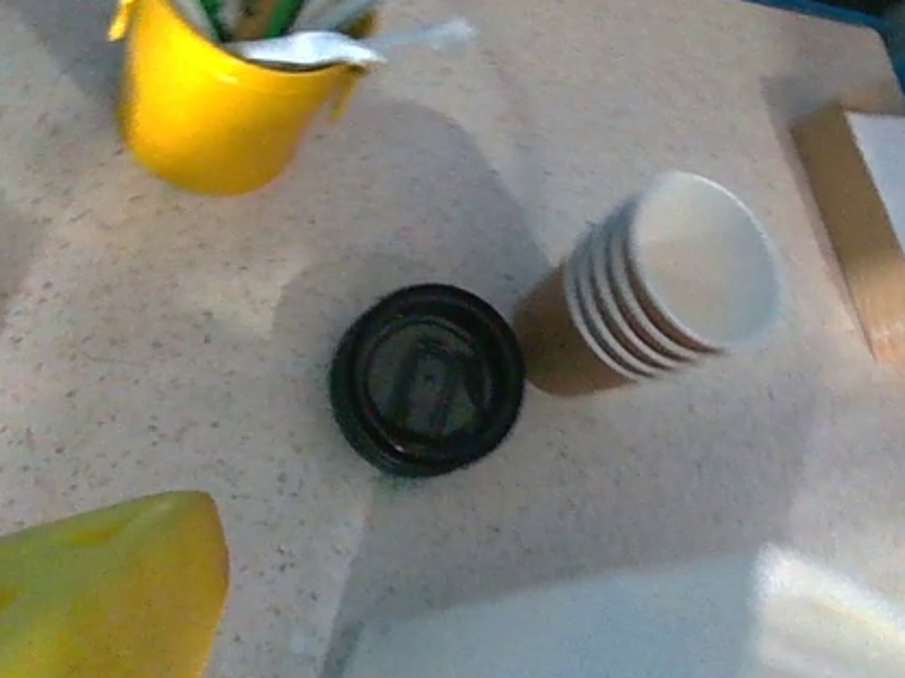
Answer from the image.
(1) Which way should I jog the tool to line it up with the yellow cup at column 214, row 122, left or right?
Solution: left
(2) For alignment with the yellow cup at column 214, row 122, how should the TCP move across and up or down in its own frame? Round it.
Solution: 16 centimeters left, then 5 centimeters down
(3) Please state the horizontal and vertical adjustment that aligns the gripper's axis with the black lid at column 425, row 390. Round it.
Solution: 7 centimeters left, then 18 centimeters down
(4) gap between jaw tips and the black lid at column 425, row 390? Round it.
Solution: ~33 centimeters
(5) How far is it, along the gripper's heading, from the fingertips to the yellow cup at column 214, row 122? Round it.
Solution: ~28 centimeters
